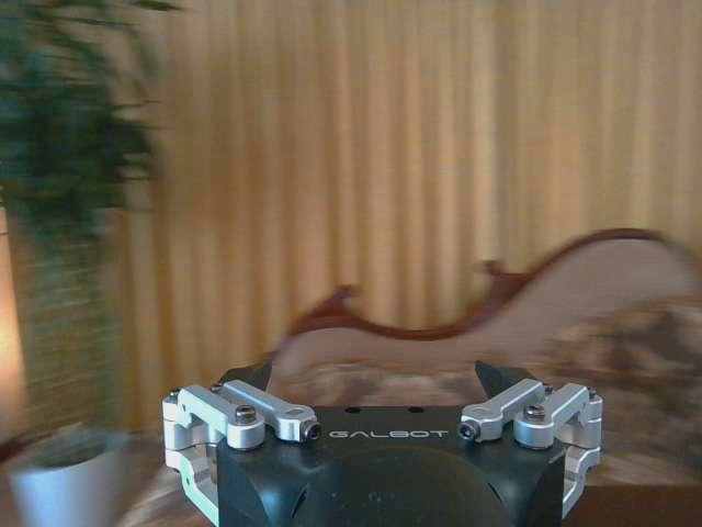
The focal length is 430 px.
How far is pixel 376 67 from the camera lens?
6.815 ft

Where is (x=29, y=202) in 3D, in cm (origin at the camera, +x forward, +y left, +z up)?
(140.4, 106.3, 21.8)

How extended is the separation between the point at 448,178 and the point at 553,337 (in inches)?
37.35

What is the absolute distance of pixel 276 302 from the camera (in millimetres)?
2198

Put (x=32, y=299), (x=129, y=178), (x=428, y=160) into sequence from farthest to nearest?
(x=428, y=160), (x=129, y=178), (x=32, y=299)

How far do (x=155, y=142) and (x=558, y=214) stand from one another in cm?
201.5

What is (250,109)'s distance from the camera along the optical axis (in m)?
2.10

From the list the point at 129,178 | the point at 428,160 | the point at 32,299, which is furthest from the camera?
the point at 428,160

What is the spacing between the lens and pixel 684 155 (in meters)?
2.11

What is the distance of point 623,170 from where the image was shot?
6.997 feet

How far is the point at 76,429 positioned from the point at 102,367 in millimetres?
235

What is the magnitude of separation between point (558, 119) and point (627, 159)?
40.2 centimetres

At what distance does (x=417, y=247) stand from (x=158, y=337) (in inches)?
54.56

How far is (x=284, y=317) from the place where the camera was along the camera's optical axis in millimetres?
2199

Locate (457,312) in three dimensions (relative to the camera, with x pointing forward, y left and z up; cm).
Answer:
(215.3, -52.3, -21.6)

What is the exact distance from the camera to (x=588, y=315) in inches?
58.32

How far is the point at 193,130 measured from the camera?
2.11 meters

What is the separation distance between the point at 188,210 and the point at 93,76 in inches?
29.08

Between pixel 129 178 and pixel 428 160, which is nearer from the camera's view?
pixel 129 178

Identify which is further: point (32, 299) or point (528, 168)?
point (528, 168)

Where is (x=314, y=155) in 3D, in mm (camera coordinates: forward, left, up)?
(2121, 190, 558)

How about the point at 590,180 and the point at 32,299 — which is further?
the point at 590,180

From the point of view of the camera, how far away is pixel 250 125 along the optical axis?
6.918 feet
